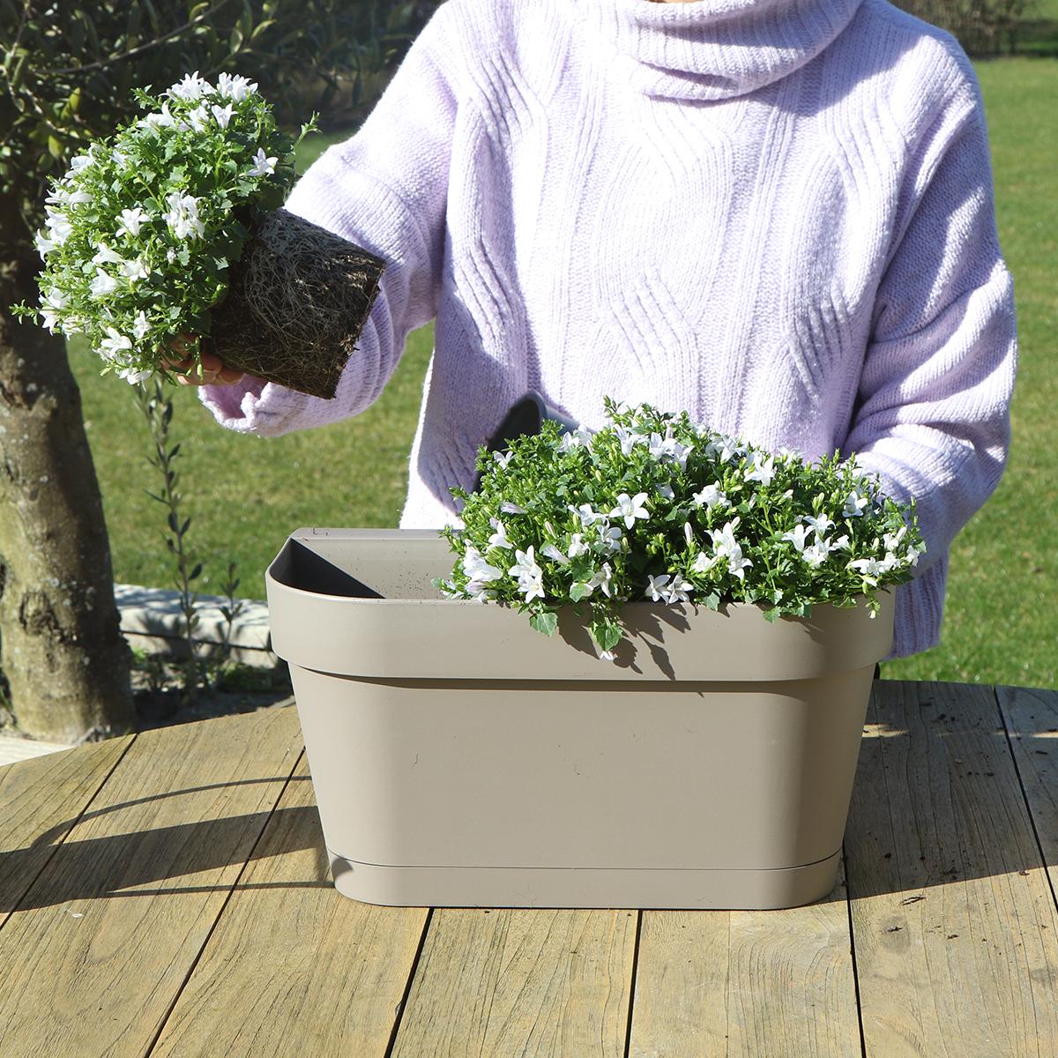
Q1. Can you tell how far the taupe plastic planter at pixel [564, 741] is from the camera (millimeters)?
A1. 1461mm.

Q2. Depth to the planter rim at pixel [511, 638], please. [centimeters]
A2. 142.2cm.

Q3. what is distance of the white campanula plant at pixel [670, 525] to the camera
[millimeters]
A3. 1425mm.

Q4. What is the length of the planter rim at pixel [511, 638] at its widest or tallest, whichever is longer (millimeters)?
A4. 429mm.

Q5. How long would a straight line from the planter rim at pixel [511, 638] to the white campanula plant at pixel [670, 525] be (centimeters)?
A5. 13.5cm.

